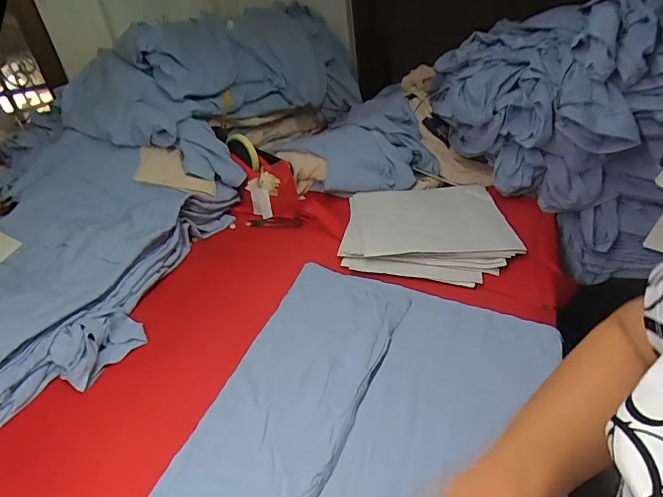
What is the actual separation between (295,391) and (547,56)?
0.62 m

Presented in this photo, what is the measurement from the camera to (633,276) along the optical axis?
2.521 feet

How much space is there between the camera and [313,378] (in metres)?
0.51

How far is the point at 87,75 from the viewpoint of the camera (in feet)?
3.00

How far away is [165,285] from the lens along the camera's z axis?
0.68 metres

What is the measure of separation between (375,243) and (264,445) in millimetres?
343

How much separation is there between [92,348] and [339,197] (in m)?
0.49

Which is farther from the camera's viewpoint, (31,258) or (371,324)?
(31,258)

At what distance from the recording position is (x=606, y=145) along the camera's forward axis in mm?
661

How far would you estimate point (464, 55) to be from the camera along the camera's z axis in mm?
741

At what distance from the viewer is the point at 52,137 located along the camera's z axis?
0.95 metres

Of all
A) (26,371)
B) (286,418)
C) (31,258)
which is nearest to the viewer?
(286,418)

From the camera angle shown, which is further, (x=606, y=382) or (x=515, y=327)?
(x=515, y=327)

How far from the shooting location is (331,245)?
2.396ft

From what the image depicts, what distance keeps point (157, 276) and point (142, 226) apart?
0.329ft

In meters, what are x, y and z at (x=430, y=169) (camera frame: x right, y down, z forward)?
(0.199, -0.158, 0.855)

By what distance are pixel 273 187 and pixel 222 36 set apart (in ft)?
1.65

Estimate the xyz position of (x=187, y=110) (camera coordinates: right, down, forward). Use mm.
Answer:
(-294, -281, 876)

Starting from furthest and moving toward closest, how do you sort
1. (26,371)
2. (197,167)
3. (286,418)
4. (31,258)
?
(197,167)
(31,258)
(26,371)
(286,418)

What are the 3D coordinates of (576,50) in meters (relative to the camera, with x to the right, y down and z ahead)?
(0.358, -0.288, 0.618)

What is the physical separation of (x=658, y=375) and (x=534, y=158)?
1.846 feet

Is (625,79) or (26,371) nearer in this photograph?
(26,371)

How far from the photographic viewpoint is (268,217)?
82.3 centimetres
